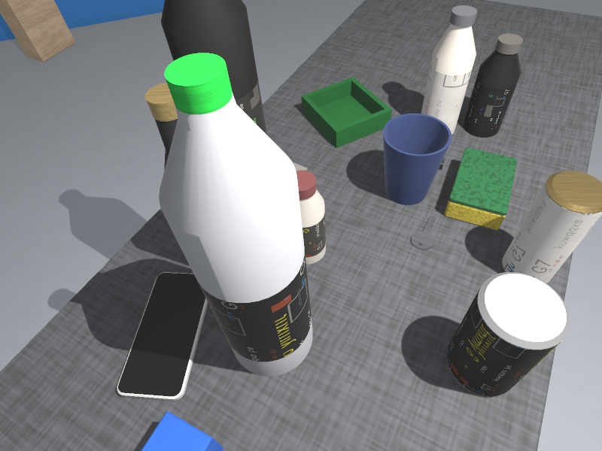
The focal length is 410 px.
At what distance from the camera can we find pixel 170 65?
0.659 feet

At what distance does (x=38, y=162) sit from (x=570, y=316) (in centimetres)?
201.3

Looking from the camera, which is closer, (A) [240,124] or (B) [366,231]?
(A) [240,124]

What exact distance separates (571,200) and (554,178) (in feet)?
0.091

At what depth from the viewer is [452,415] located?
37.7cm

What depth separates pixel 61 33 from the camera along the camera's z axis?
2280 mm

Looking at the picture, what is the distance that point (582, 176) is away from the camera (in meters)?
0.374

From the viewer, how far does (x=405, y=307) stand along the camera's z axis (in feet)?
1.472

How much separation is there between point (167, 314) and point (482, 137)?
51.1 centimetres

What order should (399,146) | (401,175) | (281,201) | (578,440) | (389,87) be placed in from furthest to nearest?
1. (578,440)
2. (389,87)
3. (399,146)
4. (401,175)
5. (281,201)

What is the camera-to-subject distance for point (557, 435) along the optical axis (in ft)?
3.123

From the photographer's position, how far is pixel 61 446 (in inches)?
15.07

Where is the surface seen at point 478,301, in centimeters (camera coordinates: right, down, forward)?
(14.0, 6.0, 31.9)

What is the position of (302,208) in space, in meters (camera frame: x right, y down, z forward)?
(0.001, -0.018, 0.422)

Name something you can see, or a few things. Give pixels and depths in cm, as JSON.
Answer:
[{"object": "phone", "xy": [165, 340], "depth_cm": 43.4}, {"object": "cup", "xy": [411, 168], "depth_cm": 47.9}, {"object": "bottle", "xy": [494, 88], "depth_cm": 55.4}, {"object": "can", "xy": [506, 333], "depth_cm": 29.8}]

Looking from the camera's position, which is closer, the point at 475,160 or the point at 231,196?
the point at 231,196

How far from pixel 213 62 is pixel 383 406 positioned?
1.104 ft

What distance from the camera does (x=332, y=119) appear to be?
2.175ft
